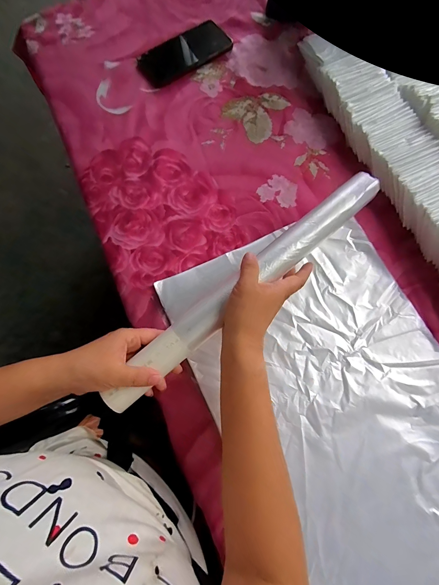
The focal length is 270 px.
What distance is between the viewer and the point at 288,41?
48.4 cm

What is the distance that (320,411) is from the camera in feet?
1.131

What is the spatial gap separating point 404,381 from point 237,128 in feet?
1.481

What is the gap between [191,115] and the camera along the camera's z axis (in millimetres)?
456

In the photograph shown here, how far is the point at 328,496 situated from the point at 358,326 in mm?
211

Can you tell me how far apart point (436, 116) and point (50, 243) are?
1163 millimetres

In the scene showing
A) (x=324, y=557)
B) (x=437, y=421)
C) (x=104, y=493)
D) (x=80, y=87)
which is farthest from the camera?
(x=80, y=87)

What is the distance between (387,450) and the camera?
336 millimetres

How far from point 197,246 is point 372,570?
0.443m

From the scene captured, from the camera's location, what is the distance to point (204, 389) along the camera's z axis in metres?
0.351

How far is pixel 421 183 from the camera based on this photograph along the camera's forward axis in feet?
1.248

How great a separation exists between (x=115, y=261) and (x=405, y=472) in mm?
470

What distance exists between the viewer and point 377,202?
0.415 meters

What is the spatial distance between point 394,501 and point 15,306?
1225mm

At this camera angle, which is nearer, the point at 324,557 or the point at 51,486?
the point at 51,486

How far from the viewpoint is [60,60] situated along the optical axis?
0.490 meters

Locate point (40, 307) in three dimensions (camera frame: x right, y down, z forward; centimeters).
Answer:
(-69.9, 5.7, 106.8)

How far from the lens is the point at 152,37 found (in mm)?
485

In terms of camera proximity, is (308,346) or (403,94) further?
(403,94)

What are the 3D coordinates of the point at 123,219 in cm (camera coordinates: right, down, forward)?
(-14.6, -11.1, 41.7)

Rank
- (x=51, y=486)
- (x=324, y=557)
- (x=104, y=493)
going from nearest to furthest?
(x=51, y=486) → (x=104, y=493) → (x=324, y=557)

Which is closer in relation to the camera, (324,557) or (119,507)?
(119,507)

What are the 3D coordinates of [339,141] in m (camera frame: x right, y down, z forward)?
(0.195, -0.245, 0.445)
